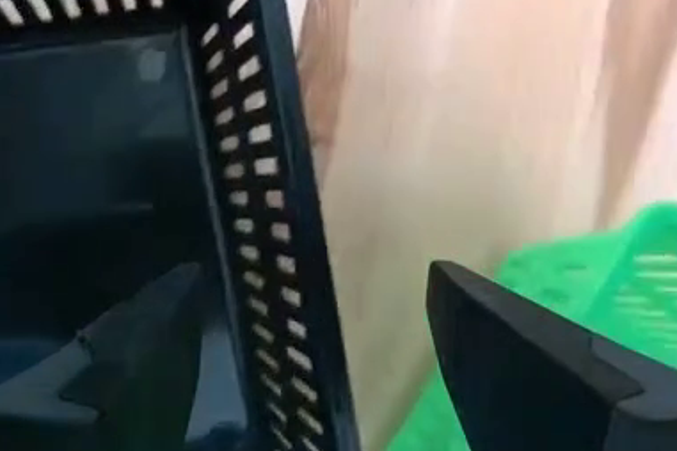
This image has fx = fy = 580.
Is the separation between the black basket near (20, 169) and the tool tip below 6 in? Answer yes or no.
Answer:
Yes
